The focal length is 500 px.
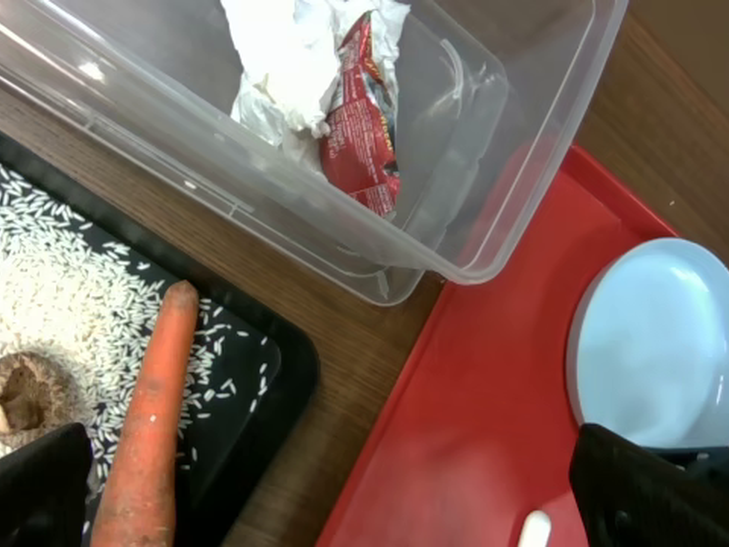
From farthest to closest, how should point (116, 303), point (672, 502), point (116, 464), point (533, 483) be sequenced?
point (533, 483)
point (116, 303)
point (116, 464)
point (672, 502)

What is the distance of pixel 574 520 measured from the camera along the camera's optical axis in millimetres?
362

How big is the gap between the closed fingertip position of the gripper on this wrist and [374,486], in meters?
0.230

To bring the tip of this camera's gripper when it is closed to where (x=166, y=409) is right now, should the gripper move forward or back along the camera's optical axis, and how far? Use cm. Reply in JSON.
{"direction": "forward", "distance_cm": 13.7}

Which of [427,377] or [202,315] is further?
[427,377]

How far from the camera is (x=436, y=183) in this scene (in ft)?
1.062

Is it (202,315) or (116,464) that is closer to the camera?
(116,464)

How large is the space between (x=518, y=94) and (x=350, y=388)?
214 millimetres

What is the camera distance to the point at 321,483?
0.293 meters

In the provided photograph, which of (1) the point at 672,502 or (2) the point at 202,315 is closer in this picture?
(1) the point at 672,502

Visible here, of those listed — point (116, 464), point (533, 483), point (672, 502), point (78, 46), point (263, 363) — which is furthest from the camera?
point (533, 483)

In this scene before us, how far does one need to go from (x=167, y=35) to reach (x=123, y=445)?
21.6cm

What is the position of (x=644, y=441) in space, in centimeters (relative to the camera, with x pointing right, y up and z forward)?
(21.7, -13.0, 39.1)

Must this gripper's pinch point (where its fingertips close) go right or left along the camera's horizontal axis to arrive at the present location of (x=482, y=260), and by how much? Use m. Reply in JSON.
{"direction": "right", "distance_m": 0.058}

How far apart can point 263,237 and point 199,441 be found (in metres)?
0.118

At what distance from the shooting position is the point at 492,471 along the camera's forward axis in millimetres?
337

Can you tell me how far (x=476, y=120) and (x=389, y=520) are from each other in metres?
0.264

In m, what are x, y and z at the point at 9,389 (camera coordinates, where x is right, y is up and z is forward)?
(-0.157, -0.051, 0.207)

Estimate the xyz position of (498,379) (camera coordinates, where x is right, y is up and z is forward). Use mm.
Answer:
(91, -72, 341)

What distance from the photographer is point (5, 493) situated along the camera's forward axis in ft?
0.222

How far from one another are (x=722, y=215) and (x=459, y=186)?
27.4 centimetres

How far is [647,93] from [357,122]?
296 millimetres

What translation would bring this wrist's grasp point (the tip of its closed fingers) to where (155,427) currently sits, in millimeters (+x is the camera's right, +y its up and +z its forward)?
(-93, -39, 133)

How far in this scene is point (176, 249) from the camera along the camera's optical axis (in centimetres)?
24.0

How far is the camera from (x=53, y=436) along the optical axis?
0.081 metres

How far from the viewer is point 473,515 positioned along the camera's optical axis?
1.080 ft

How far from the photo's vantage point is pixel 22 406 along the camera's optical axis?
8.15 inches
